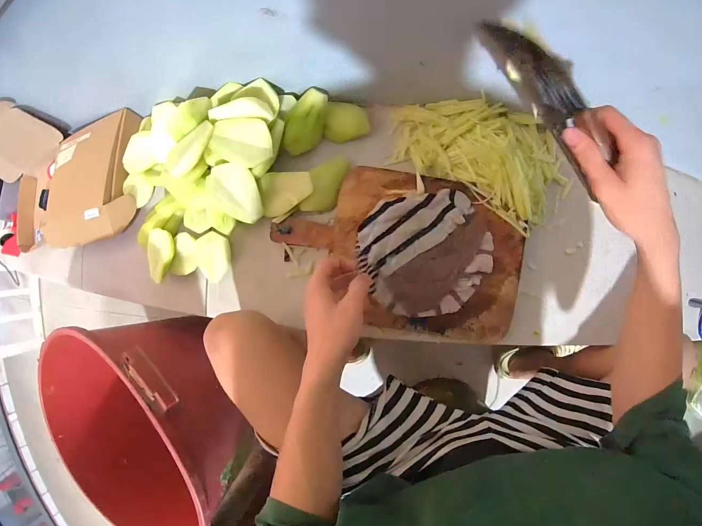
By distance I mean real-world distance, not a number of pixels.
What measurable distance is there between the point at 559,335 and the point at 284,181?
20.41 inches

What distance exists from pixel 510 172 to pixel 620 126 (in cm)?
24.7

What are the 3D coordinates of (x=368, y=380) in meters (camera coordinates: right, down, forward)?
(0.039, 0.314, 0.845)

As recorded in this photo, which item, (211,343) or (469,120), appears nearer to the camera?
(211,343)

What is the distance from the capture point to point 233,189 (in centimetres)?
45.7

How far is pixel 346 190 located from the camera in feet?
1.604

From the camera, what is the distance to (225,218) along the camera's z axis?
1.586 ft

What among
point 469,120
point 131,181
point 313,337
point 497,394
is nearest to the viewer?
point 313,337

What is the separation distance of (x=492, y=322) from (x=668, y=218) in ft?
1.067

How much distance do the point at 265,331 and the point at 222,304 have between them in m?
0.177

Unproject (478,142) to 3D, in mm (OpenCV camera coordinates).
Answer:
(181, -180, 435)

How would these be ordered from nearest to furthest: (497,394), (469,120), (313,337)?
1. (313,337)
2. (469,120)
3. (497,394)

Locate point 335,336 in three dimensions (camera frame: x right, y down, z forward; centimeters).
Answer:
(-1.7, 7.5, 33.0)

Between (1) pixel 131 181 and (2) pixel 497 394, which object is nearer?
(1) pixel 131 181

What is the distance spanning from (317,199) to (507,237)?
0.298 meters

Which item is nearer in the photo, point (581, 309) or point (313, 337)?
point (313, 337)

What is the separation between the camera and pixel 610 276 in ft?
1.519

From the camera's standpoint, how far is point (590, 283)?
0.470m

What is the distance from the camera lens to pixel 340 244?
0.492 meters

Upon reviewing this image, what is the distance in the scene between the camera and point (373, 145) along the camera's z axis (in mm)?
518

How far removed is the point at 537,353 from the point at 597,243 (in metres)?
0.346

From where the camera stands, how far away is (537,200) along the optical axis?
1.535 feet

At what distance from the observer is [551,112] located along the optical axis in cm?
24.0
